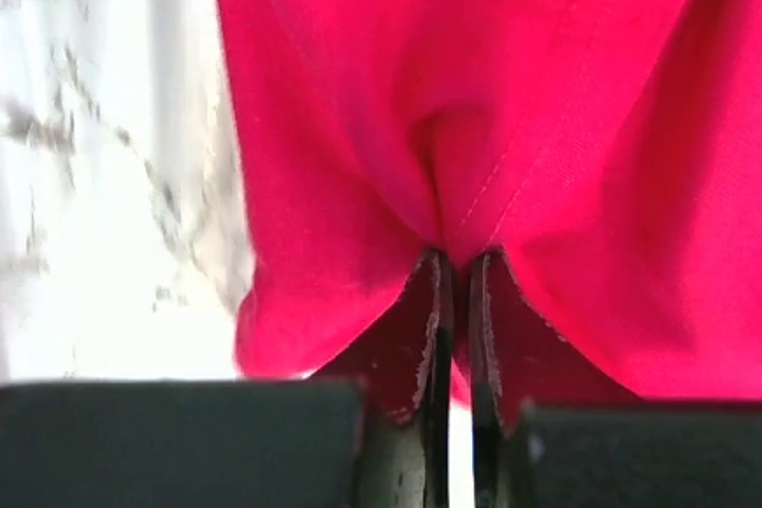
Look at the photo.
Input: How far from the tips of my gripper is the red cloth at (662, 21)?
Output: 6.5 cm.
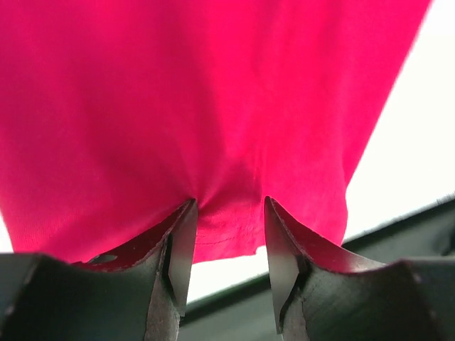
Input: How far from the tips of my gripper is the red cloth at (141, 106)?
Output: 6.8 cm.
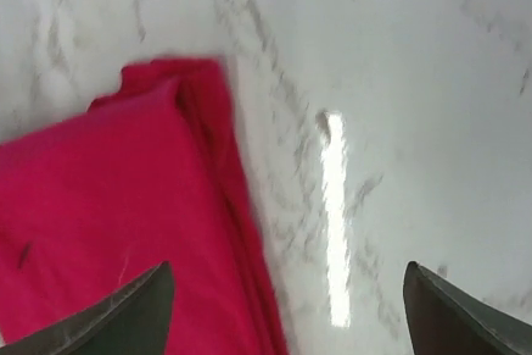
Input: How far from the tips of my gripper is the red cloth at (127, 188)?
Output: 14.9 cm.
